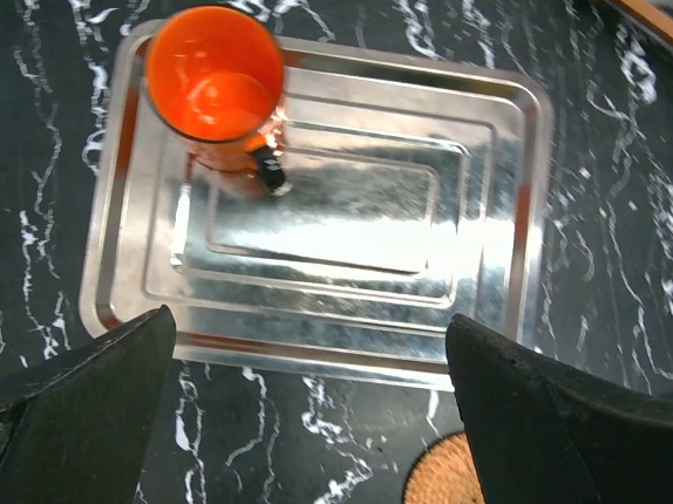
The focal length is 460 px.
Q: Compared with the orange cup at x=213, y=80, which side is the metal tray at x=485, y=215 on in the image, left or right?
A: right
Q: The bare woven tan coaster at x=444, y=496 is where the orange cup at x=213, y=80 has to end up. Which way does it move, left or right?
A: right
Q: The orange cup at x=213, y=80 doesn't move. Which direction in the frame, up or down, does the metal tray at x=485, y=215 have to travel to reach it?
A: up
